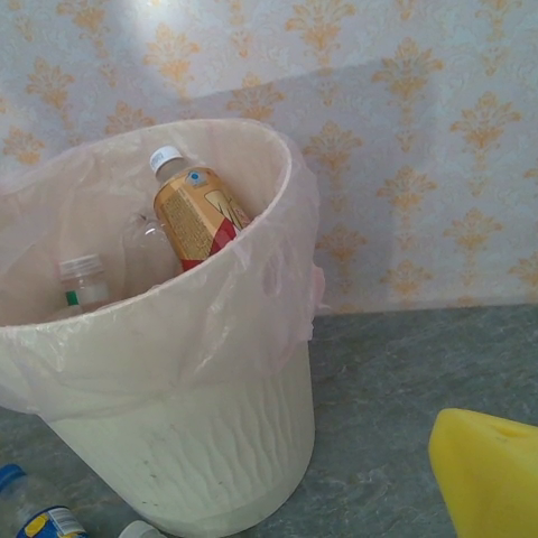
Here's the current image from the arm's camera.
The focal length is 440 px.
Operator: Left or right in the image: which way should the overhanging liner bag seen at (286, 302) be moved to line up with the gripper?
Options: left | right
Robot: left
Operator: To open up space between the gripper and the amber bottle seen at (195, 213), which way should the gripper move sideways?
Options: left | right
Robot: right
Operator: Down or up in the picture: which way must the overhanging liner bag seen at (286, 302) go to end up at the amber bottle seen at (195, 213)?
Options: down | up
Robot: up
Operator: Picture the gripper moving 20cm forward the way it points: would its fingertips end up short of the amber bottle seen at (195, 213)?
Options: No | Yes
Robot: Yes
